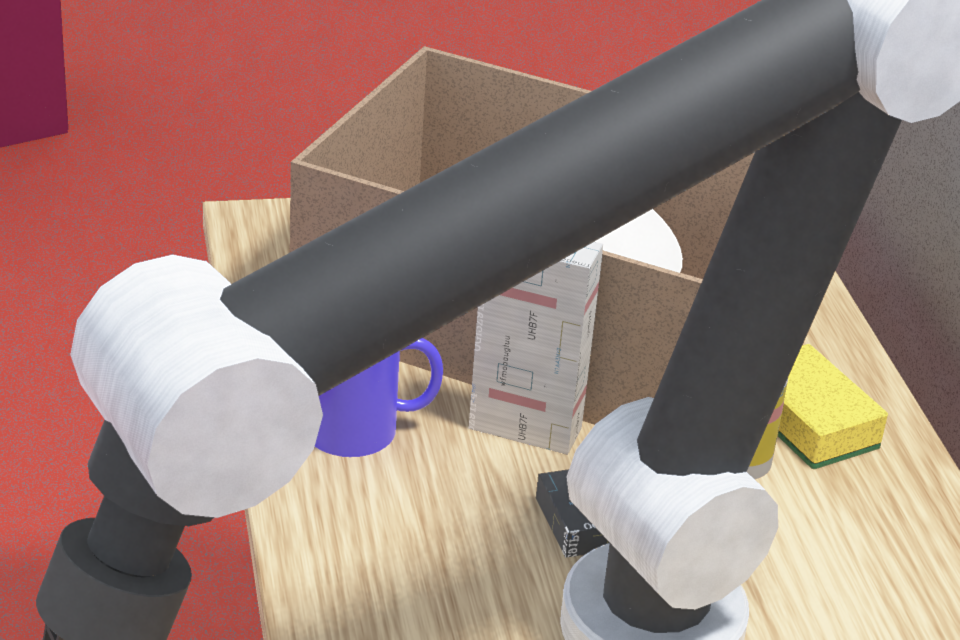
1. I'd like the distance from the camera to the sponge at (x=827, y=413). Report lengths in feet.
Roughly 5.4 feet from the viewpoint.
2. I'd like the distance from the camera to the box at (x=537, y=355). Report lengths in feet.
Roughly 5.2 feet from the viewpoint.
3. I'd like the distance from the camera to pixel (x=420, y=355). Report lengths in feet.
Roughly 5.6 feet from the viewpoint.
